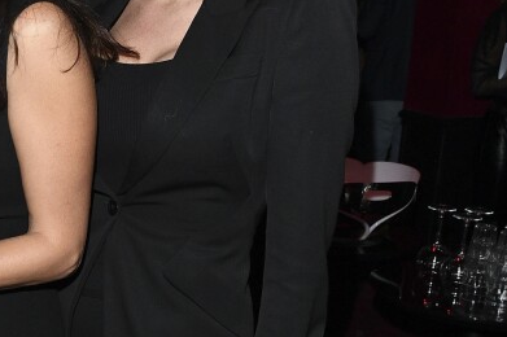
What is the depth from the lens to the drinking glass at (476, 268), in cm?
353.1
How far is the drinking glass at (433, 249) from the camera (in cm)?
370.7
